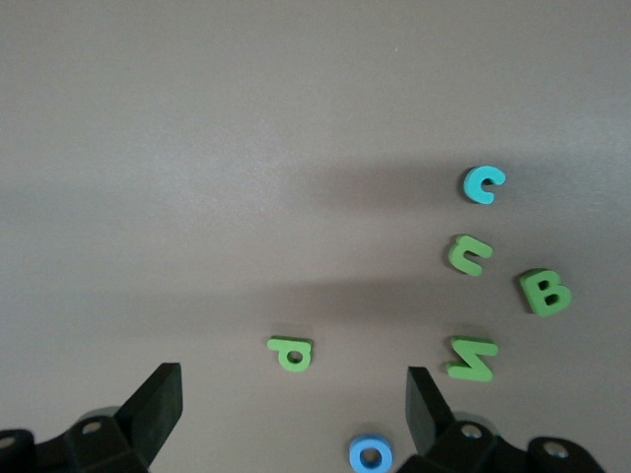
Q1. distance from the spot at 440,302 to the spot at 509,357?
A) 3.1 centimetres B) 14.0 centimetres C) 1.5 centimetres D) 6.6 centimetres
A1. D) 6.6 centimetres

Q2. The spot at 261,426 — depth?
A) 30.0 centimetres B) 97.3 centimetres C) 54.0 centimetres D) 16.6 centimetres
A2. A) 30.0 centimetres

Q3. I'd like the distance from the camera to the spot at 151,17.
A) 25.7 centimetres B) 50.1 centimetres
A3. A) 25.7 centimetres

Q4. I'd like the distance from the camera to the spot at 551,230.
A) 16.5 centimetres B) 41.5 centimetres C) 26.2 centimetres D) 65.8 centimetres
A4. C) 26.2 centimetres

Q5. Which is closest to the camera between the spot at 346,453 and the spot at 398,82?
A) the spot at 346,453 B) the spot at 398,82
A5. B) the spot at 398,82

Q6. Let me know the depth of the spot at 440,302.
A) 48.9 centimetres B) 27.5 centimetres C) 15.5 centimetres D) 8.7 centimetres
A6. B) 27.5 centimetres

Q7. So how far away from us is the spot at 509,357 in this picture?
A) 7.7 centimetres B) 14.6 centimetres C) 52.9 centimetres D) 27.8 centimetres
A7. D) 27.8 centimetres

